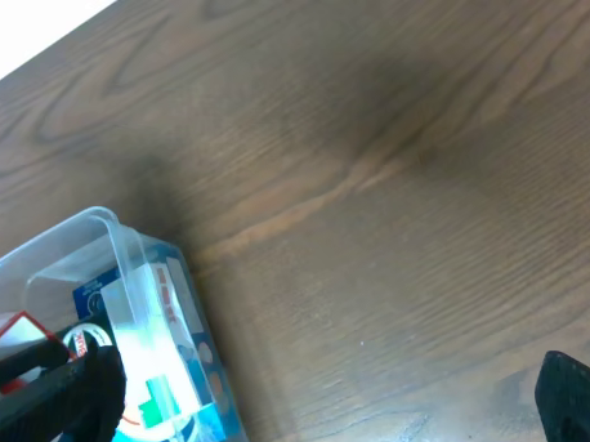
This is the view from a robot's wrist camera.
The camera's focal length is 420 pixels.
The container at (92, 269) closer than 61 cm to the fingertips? yep
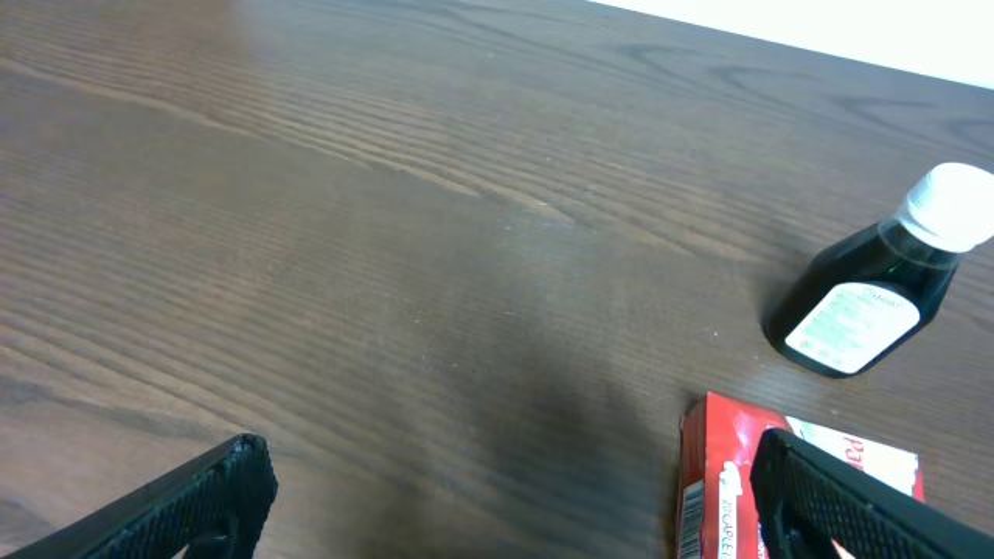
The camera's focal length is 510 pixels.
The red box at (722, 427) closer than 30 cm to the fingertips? yep
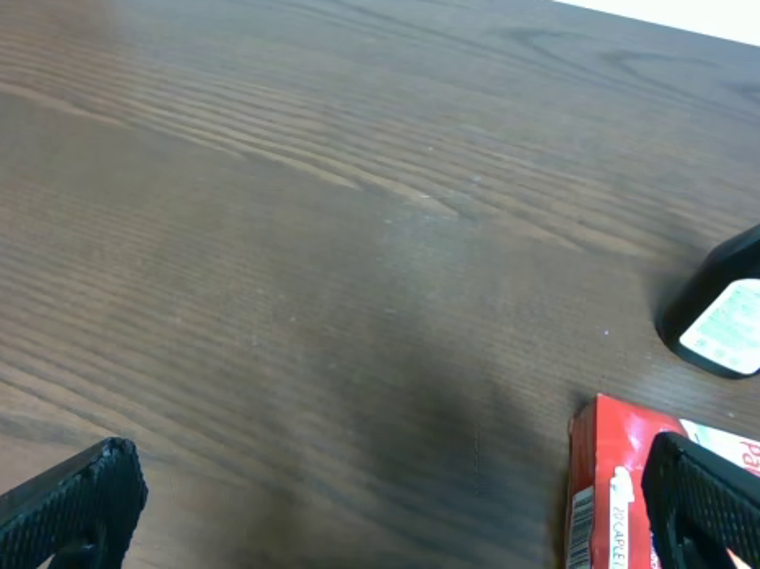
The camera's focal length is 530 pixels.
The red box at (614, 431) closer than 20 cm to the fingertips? yep
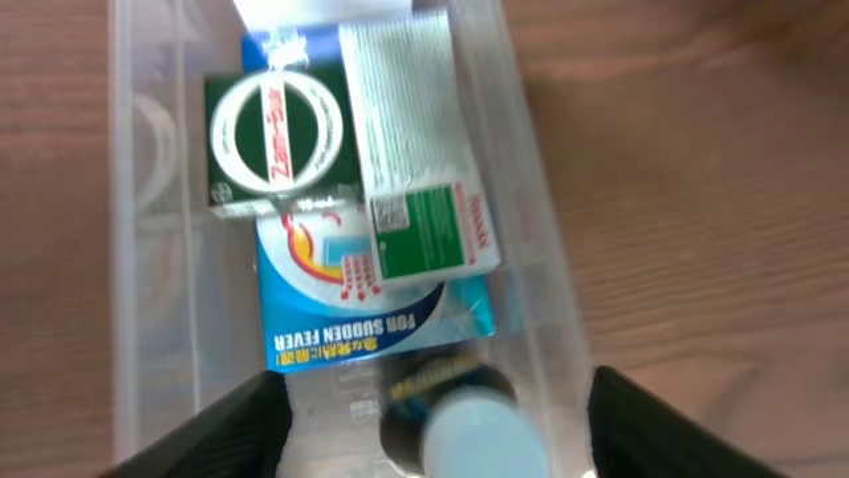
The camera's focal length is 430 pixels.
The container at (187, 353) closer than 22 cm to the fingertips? yep
